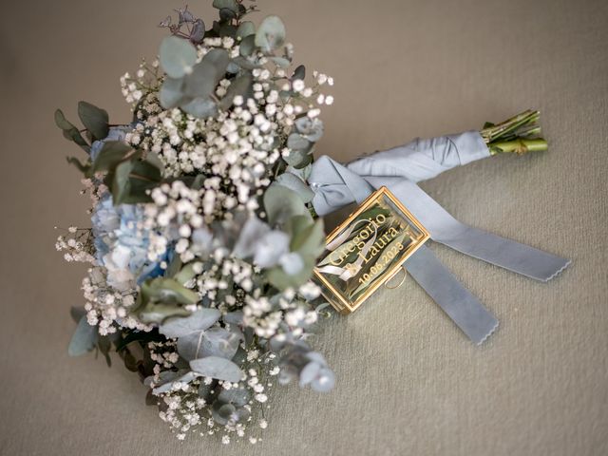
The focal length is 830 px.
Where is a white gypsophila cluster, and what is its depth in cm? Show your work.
Position in the image: (224, 132)
Edges: (125, 140), (332, 102)
Size in the image = √((332 - 125)² + (140 - 102)²) = 210 px
Real size ≈ 16.1 cm
Depth = focal length · real size / size in the image = 830 · 16.1 / 210 = 63.6 cm
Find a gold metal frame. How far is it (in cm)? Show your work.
Position in the image: (390, 272)
Edges: (334, 308), (403, 205)
Size in the image = √((403 - 334)² + (308 - 205)²) = 124 px
Real size ≈ 10.3 cm
Depth = focal length · real size / size in the image = 830 · 10.3 / 124 = 68.9 cm
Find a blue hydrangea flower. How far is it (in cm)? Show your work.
Position in the image: (123, 244)
Edges: (104, 195), (138, 283)
Size in the image = √((138 - 104)² + (283 - 195)²) = 94 px
Real size ≈ 6.9 cm
Depth = focal length · real size / size in the image = 830 · 6.9 / 94 = 60.9 cm
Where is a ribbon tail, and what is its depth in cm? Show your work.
Position in the image: (472, 235)
Edges: (366, 178), (554, 276)
Size in the image = √((554 - 366)² + (276 - 178)²) = 212 px
Real size ≈ 18.5 cm
Depth = focal length · real size / size in the image = 830 · 18.5 / 212 = 72.4 cm
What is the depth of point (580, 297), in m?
0.683
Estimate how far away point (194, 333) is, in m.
0.636
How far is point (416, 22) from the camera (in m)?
0.868
